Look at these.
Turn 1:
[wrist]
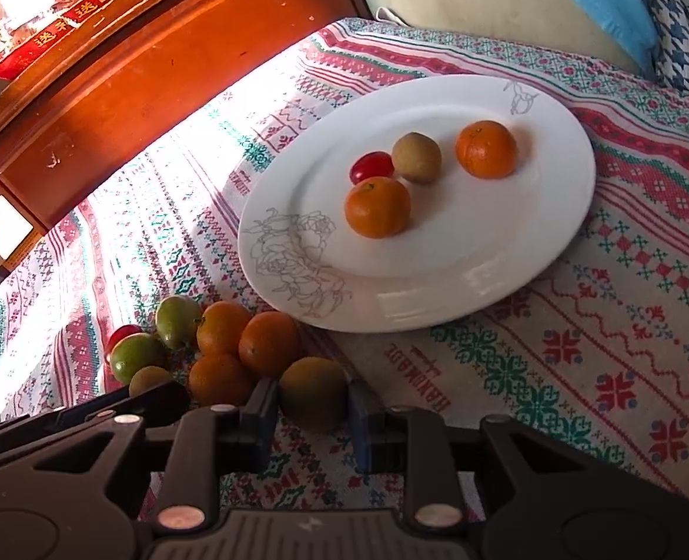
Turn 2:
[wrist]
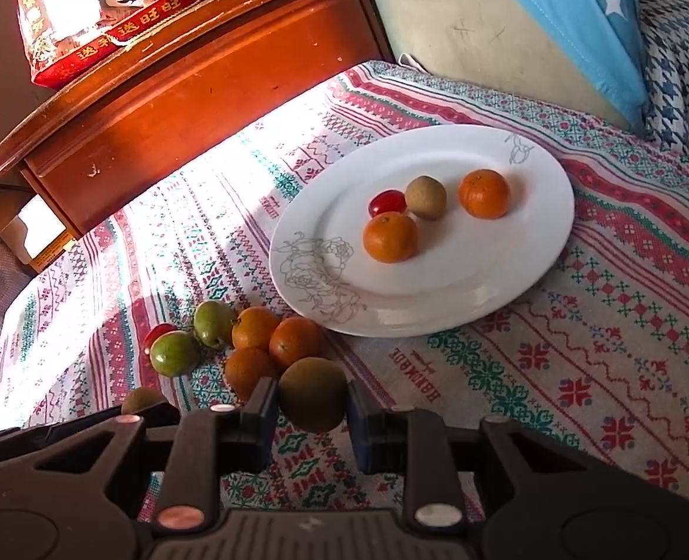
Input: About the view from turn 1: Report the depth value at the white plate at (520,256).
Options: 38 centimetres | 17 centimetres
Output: 17 centimetres
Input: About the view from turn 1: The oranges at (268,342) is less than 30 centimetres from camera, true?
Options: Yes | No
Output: Yes
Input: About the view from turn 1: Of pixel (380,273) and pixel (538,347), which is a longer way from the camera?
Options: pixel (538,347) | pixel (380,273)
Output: pixel (380,273)
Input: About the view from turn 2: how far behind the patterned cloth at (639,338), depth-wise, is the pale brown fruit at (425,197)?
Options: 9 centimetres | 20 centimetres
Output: 9 centimetres
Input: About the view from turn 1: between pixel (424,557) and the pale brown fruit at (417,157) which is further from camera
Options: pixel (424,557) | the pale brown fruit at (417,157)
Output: the pale brown fruit at (417,157)
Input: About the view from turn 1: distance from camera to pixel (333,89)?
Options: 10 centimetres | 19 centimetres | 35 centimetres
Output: 35 centimetres
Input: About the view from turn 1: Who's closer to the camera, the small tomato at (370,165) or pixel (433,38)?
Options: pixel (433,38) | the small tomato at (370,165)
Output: the small tomato at (370,165)
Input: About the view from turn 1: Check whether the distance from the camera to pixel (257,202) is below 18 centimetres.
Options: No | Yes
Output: No
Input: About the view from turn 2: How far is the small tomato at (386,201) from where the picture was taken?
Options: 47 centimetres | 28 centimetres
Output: 28 centimetres
